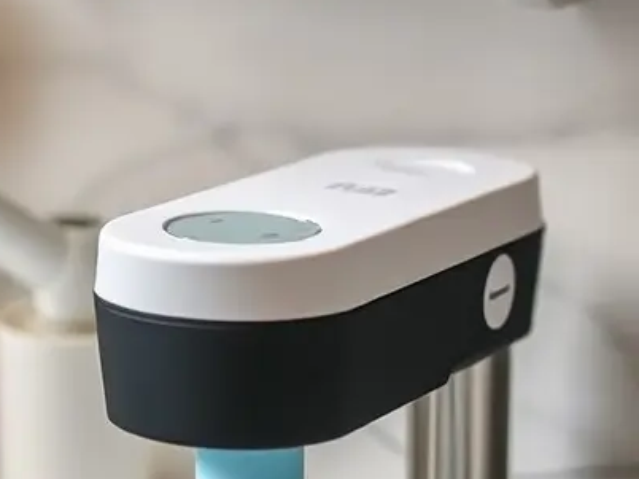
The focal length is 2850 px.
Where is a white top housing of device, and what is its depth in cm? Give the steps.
Position in the image: (340, 244)
Edge pixels: (96, 279), (538, 190)
Span in pixels = √((538 − 96)² + (279 − 190)²) = 451 px
Real span ≈ 12.4 cm
Distance = focal length × real span ÷ span in pixels = 2850 × 12.4 ÷ 451 = 78.4 cm
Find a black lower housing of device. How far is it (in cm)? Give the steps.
Position in the image: (302, 362)
Edge pixels: (105, 400), (531, 314)
Span in pixels = √((531 − 105)² + (400 − 314)²) = 435 px
Real span ≈ 11.6 cm
Distance = focal length × real span ÷ span in pixels = 2850 × 11.6 ÷ 435 = 76.0 cm
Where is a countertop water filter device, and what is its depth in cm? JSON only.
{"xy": [339, 358], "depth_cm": 76.2}
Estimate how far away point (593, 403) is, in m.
0.938
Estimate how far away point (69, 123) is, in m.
1.049
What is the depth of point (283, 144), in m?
0.988
